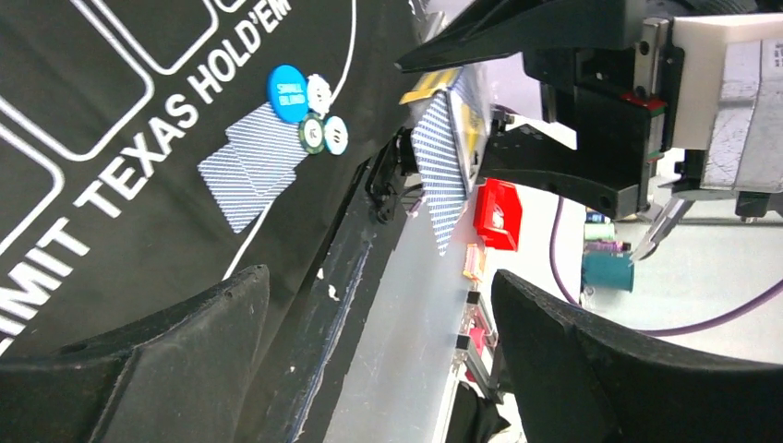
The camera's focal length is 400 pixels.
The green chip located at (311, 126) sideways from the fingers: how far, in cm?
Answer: 6.8 centimetres left
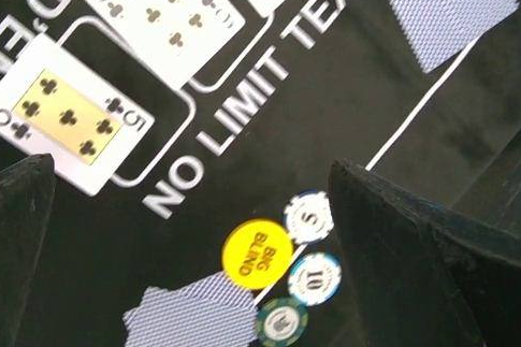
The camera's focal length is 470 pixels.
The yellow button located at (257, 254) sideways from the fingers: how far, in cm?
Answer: 4.5 centimetres right
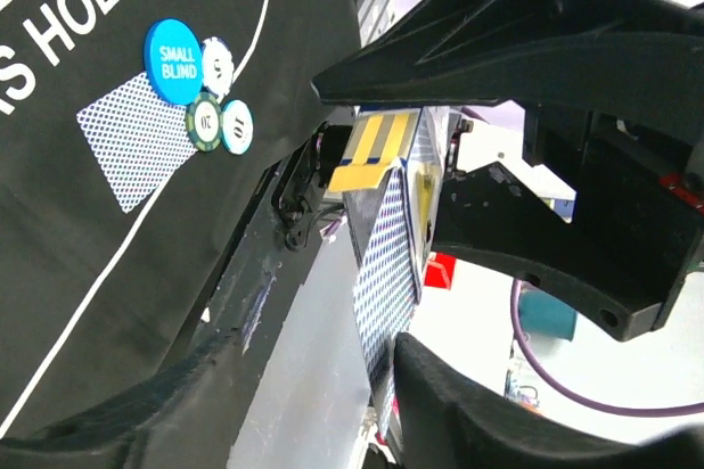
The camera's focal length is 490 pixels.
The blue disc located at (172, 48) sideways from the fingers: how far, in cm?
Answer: 9.0 centimetres left
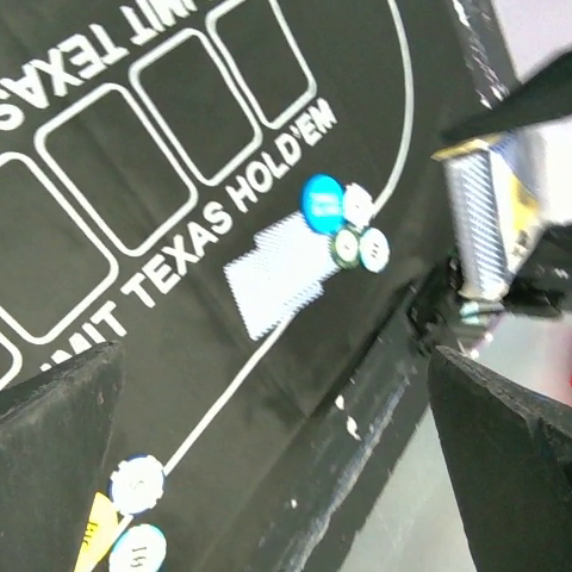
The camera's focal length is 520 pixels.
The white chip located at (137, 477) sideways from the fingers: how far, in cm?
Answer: 9.4 centimetres left
